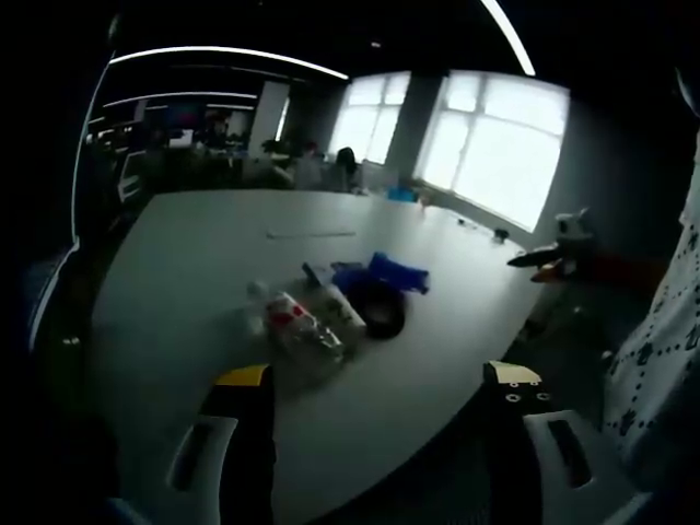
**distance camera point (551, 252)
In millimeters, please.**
~361 mm

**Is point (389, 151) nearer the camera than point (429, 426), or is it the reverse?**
point (429, 426)

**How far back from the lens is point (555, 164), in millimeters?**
~1658 mm

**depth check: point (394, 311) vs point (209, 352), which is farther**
point (394, 311)

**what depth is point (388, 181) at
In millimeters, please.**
~2219 mm

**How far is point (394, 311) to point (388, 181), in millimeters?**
~2043 mm

